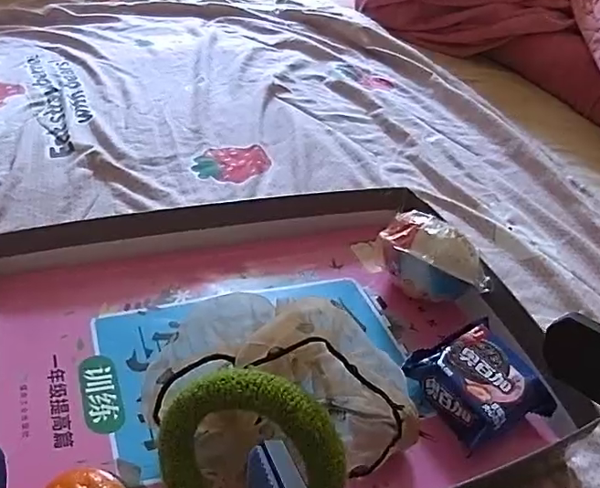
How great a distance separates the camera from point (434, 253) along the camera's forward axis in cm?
32.5

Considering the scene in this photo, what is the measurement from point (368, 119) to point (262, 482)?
1.690ft

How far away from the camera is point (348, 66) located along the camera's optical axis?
0.667 m

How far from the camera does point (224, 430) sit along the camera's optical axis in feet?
0.729

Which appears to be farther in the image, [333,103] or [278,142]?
[333,103]

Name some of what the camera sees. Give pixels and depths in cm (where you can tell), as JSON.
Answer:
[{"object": "blue cookie pack", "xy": [478, 382], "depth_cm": 27.2}, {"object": "white mask", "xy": [322, 347], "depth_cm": 23.0}, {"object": "green ring", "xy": [233, 387]}, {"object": "shallow box", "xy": [185, 221], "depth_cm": 36.0}, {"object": "pink quilt", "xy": [597, 44]}]

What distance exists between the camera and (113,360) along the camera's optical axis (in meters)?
0.280

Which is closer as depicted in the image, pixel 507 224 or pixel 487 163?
pixel 507 224

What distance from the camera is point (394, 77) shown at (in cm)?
69.2

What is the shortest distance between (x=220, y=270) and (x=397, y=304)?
11.4 centimetres

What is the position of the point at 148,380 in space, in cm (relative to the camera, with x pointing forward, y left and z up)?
(22.6, 6.3, -5.7)

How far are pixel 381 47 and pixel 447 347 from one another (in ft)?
1.817

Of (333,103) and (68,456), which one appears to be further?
(333,103)

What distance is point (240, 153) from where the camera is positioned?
1.596 ft

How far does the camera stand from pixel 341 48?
742 mm

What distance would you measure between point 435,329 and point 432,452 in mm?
92

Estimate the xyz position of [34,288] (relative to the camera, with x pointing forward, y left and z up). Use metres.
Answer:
(0.311, 0.159, -0.025)

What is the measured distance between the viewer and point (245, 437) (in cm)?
22.2
